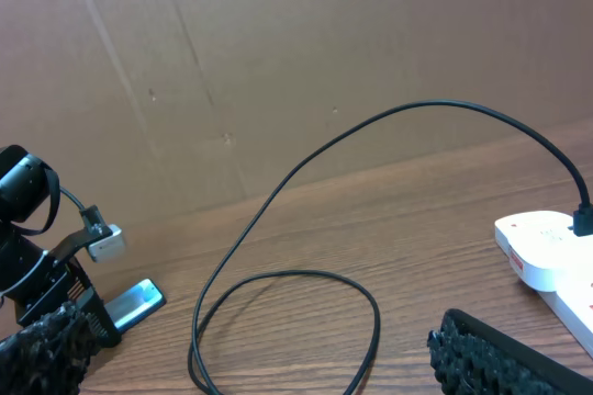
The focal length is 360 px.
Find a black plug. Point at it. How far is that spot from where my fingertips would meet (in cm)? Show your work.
Where the fingertips would meet: pixel (267, 326), depth ≈ 9.5 cm
Black plug: pixel (586, 215), depth ≈ 26.9 cm
Ahead = object depth − fingertip depth = 26.9 − 9.5 = 17.4 cm
Right of the fingertips ≈ 24.3 cm
Down from the fingertips ≈ -2.0 cm
Distance = √(ahead² + right² + down²) = √(17.4² + 24.3² + (-2.0)²) = 30.0 cm
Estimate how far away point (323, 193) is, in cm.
58.2
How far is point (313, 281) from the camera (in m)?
0.400
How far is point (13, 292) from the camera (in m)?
0.359
